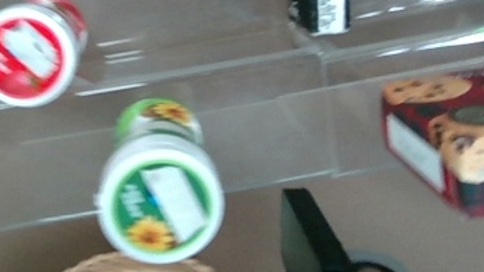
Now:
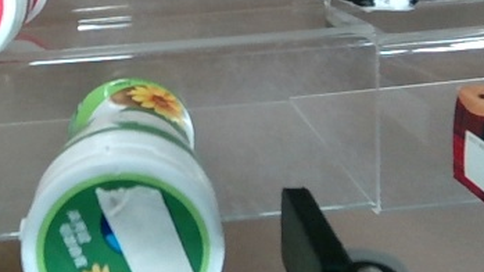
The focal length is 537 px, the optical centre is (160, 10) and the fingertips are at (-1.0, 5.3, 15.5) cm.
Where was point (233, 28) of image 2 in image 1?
[226, 49]
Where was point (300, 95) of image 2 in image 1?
[272, 98]
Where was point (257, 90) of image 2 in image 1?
[242, 97]
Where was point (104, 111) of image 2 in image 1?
[139, 123]
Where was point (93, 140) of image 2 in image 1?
[135, 142]
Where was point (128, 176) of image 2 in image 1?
[160, 161]
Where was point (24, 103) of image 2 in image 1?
[78, 120]
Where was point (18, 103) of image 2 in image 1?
[75, 120]
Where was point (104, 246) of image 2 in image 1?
[149, 203]
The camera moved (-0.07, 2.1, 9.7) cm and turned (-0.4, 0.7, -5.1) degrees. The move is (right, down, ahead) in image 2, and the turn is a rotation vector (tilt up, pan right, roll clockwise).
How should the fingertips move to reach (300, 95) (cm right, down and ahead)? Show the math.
Same point in image 1: (272, 98)
Lens distortion: small
Without the rotation = (272, 98) rotated by (0.4, -0.7, 5.1) degrees = (257, 103)
Shift in x = 257 - 300 = -43 px
Pixels from centre = 257 - 160 = 97 px
Depth = (focal length * move right - pixels from centre * move ahead) / shift = (537 * (-0.07) - 97 * 9.7) / (-43) = (-37.59 - 940.9) / (-43) = -978.49 / (-43) = 22.8 cm
Right of the camera = (x - centre x) * depth / focal length = (300 - 160) * 22.8 / 537 = 5.9 cm
Down from the camera = (y - centre y) * depth / focal length = (95 - 10) * 22.8 / 537 = 3.6 cm
Offset = (right, down, depth) - fingertips = (5.9, 3.6, 22.8) - (-1.0, 5.3, 15.5) = (6.9, -1.7, 7.3) cm
Would the fingertips close on that exact spot? no
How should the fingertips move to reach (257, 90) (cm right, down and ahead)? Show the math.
Same point in image 1: (242, 97)
Lens distortion: small
Without the rotation = (242, 97) rotated by (0.4, -0.7, 5.1) degrees = (227, 100)
Shift in x = 227 - 257 = -30 px
Pixels from centre = 227 - 160 = 67 px
Depth = (focal length * move right - pixels from centre * move ahead) / shift = (537 * (-0.07) - 67 * 9.7) / (-30) = (-37.59 - 649.9) / (-30) = -687.49 / (-30) = 22.9 cm
Right of the camera = (x - centre x) * depth / focal length = (257 - 160) * 22.9 / 537 = 4.1 cm
Down from the camera = (y - centre y) * depth / focal length = (90 - 10) * 22.9 / 537 = 3.4 cm
Offset = (right, down, depth) - fingertips = (4.1, 3.4, 22.9) - (-1.0, 5.3, 15.5) = (5.1, -1.9, 7.4) cm
Would the fingertips close on that exact spot? no
